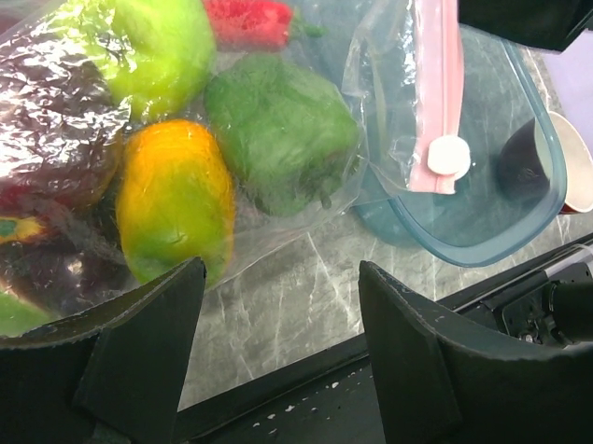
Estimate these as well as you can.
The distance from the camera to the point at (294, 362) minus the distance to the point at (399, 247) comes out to -72 mm.
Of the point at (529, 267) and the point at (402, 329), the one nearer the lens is the point at (402, 329).
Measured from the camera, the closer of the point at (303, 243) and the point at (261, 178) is the point at (261, 178).
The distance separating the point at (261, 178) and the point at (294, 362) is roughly 142 mm.
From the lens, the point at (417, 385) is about 79 mm away.
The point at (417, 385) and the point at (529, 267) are 413 mm apart.
